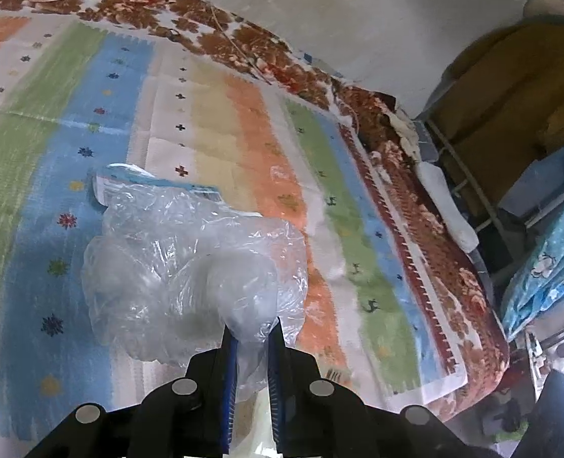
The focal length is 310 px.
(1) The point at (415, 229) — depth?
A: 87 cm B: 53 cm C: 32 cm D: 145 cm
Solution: A
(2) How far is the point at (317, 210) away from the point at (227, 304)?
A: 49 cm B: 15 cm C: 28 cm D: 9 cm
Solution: A
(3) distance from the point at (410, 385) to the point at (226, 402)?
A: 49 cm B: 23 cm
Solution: A
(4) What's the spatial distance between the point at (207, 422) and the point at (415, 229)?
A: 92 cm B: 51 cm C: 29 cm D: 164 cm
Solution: A
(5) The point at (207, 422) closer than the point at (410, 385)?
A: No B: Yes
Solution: B
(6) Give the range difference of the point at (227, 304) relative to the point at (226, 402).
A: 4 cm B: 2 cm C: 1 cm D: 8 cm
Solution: A
